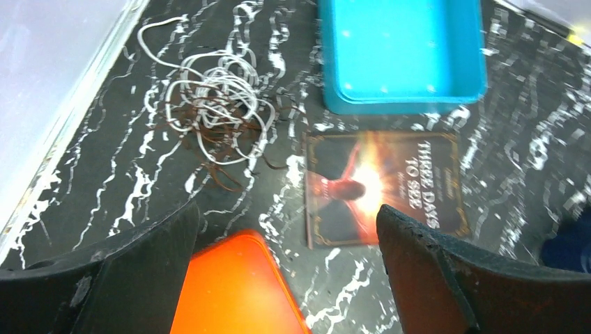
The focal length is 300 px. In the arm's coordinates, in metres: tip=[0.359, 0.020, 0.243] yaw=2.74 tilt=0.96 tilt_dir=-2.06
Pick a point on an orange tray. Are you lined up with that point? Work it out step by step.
Orange tray: at (237, 293)
Spot straight below the gripper: (263, 198)
Gap right in the picture ≈ -0.030 m
Gap up in the picture ≈ -0.114 m
Picture right, in the arm's axes = (cos(yaw), sin(yaw)) = (cos(2.74), sin(2.74)) = (-0.920, 0.391)
Picture up, in the arm's axes = (-sin(yaw), cos(yaw)) = (-0.391, -0.920)
Move = gap right * picture right + gap up * picture up = -0.030 * (-0.920, 0.391) + (-0.114) * (-0.391, -0.920) = (0.072, 0.093) m
Target = tip + move = (0.359, 0.020) + (0.072, 0.093) = (0.431, 0.113) m
Distance to move = sqrt(0.072^2 + 0.093^2) = 0.118 m
Lined up (within 0.02 m)? 0.118 >= 0.02, so no
